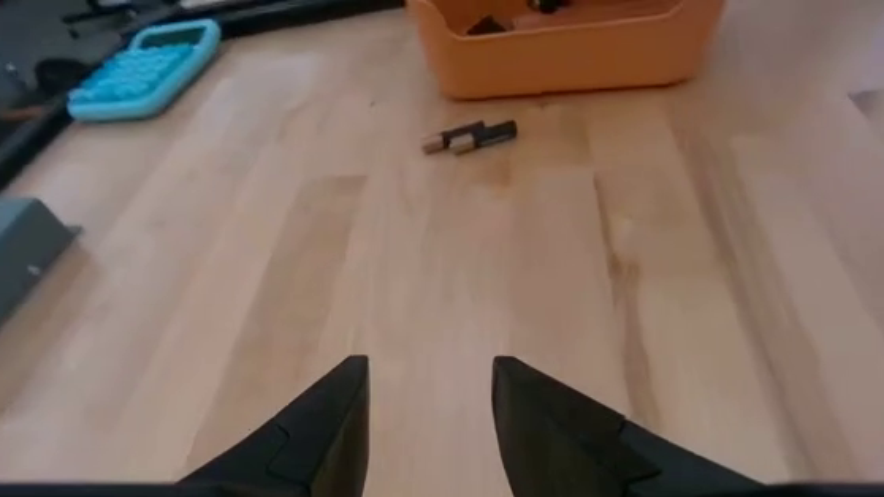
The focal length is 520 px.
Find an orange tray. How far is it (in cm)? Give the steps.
Position in the image: (605, 45)
Edge pixels: (425, 49), (704, 49)
Span in the image = 704 − 425 = 279 px
Physical span ≈ 17.4 cm
Depth = focal length × physical span ÷ span in the image = 520 × 17.4 ÷ 279 = 32.4 cm
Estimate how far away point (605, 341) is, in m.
0.221
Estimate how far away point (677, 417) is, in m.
0.192
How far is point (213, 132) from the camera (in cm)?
43.7
